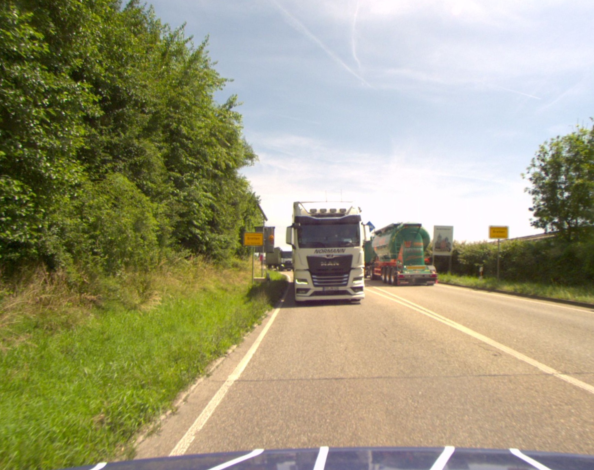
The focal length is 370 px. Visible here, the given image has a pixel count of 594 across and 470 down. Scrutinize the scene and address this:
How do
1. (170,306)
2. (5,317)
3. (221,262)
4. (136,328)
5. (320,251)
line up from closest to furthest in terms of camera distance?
(5,317) → (136,328) → (170,306) → (320,251) → (221,262)

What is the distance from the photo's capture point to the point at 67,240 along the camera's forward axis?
8070mm

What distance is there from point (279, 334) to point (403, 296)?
1002 cm

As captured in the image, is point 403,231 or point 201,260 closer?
point 201,260

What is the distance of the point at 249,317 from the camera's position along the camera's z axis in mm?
9991

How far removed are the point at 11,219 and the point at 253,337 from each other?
4.79 m

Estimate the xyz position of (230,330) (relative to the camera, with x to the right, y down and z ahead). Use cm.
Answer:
(-137, 203, 786)

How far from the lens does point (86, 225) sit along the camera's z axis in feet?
28.4

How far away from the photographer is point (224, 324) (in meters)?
9.11

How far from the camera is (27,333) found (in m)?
6.30

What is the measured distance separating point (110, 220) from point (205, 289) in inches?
258

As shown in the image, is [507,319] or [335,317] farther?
[335,317]

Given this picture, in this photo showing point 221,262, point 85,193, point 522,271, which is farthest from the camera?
point 221,262

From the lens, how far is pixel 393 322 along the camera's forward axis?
9.71 meters

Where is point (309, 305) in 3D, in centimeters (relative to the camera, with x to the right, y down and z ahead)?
(49, 265, 1363)

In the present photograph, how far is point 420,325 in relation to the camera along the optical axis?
8957 millimetres

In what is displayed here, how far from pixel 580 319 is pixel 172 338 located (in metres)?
10.3

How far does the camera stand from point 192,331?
8713 millimetres

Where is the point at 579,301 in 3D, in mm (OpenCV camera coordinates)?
(9272, 2173, 11312)

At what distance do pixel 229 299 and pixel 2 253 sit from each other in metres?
9.22

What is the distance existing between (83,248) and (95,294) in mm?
1134

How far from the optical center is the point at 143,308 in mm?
9232

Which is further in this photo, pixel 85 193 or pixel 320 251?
pixel 320 251
